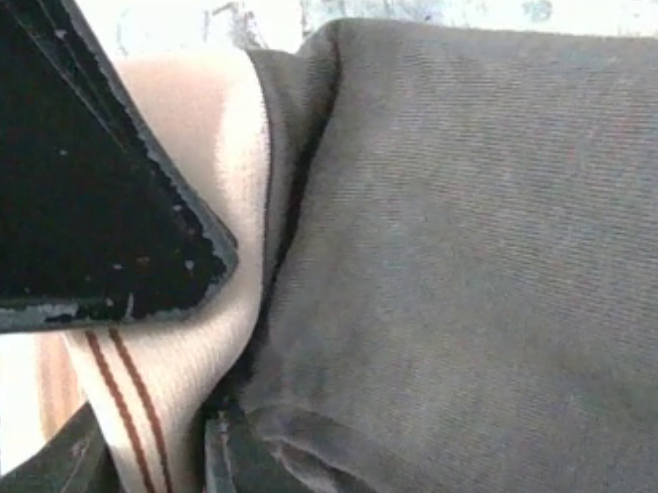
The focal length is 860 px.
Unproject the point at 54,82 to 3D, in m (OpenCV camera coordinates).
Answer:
(-0.030, -0.018, 0.093)

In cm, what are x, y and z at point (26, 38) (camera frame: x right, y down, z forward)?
(-3.2, -2.2, 8.9)

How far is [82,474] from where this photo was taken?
0.322ft

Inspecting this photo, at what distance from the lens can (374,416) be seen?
0.133 meters

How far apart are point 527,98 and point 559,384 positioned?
0.119 ft

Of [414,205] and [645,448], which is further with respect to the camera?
[414,205]

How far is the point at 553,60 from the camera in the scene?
11.4 cm

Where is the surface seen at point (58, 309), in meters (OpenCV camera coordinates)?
(-0.034, 0.008, 0.104)

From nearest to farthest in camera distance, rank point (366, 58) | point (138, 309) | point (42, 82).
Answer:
point (42, 82)
point (138, 309)
point (366, 58)

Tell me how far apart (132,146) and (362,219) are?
1.66 inches

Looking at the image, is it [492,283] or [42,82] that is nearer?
[42,82]

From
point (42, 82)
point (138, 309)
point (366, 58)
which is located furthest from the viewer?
point (366, 58)

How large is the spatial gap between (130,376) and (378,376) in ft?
0.123

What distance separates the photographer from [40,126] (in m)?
0.094

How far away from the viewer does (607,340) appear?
0.108 metres

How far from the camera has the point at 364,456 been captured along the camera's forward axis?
13.5cm

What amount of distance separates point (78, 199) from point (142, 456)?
0.133ft

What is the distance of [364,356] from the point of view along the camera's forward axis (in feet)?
0.440

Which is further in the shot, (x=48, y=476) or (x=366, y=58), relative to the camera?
(x=366, y=58)

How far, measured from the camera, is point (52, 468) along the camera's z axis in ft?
0.327

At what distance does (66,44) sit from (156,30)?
0.094 m

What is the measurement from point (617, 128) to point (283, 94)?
0.050 m

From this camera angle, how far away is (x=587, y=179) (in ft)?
0.360
